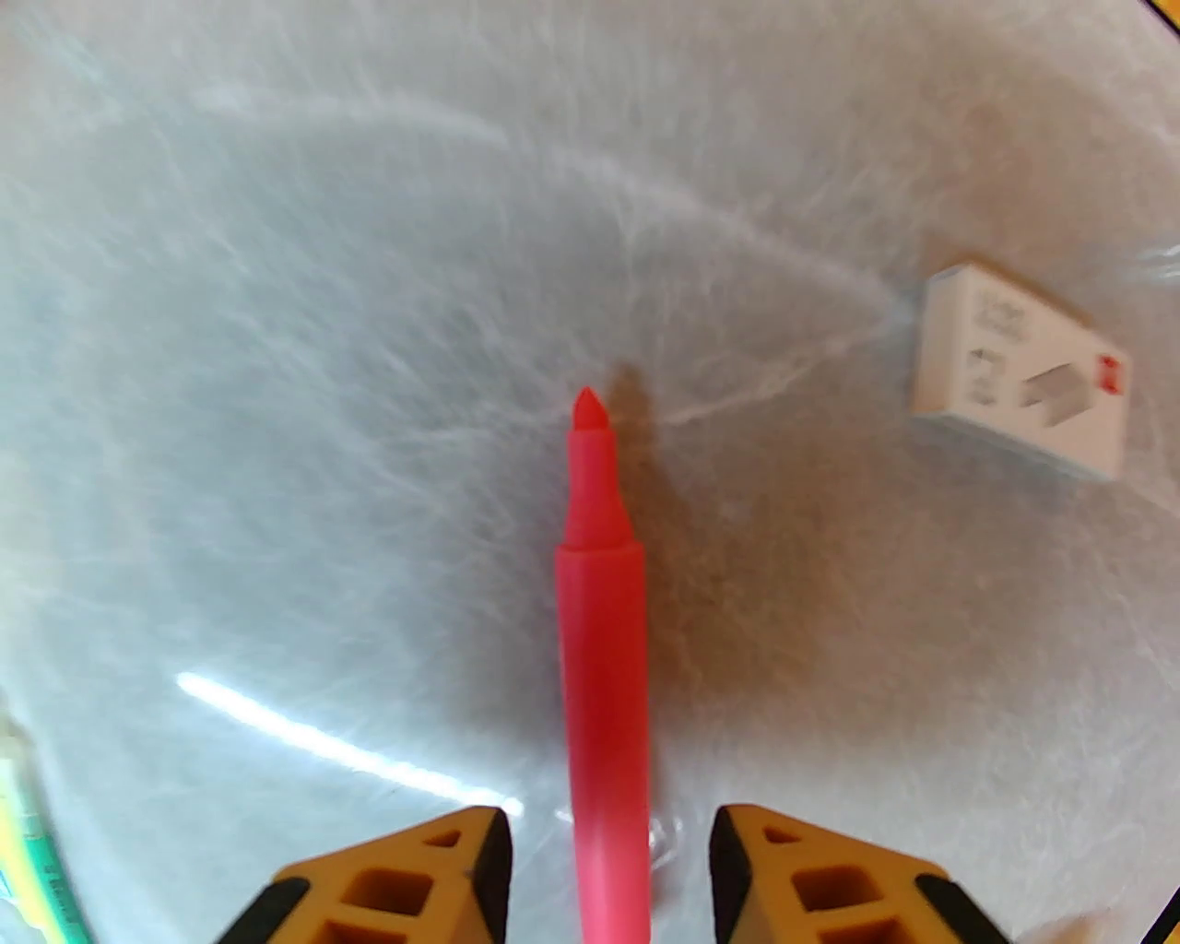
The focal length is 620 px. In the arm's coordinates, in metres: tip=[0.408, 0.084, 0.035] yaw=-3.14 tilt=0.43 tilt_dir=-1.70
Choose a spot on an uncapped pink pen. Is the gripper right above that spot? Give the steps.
Uncapped pink pen: pixel (601, 665)
Going straight down, the gripper lands at: (606, 786)
Gap right in the picture ~ -0.001 m
Gap up in the picture ~ 0.023 m
Picture right, in the arm's axes = (cos(yaw), sin(yaw)) = (cos(-3.14), sin(-3.14)) = (-1.000, -0.002)
Picture up, in the arm's axes = (-sin(yaw), cos(yaw)) = (0.002, -1.000)
Move = gap right * picture right + gap up * picture up = -0.001 * (-1.000, -0.002) + 0.023 * (0.002, -1.000) = (0.001, -0.023) m
New position = tip + move = (0.408, 0.084) + (0.001, -0.023) = (0.409, 0.061) m
Distance to move = sqrt(0.001**2 + (-0.023)**2) = 0.023 m
Lined up (within 0.02 m)? 0.023 >= 0.02, so no
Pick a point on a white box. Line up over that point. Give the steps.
White box: pixel (1023, 392)
Going straight down, the gripper lands at: (606, 786)
Gap right in the picture ~ 0.081 m
Gap up in the picture ~ 0.070 m
Picture right, in the arm's axes = (cos(yaw), sin(yaw)) = (cos(-3.14), sin(-3.14)) = (-1.000, -0.002)
Picture up, in the arm's axes = (-sin(yaw), cos(yaw)) = (0.002, -1.000)
Move = gap right * picture right + gap up * picture up = 0.081 * (-1.000, -0.002) + 0.070 * (0.002, -1.000) = (-0.081, -0.070) m
New position = tip + move = (0.408, 0.084) + (-0.081, -0.070) = (0.327, 0.014) m
Distance to move = sqrt((-0.081)**2 + (-0.070)**2) = 0.107 m
Lined up to begin with (within 0.02 m)? 0.107 >= 0.02, so no
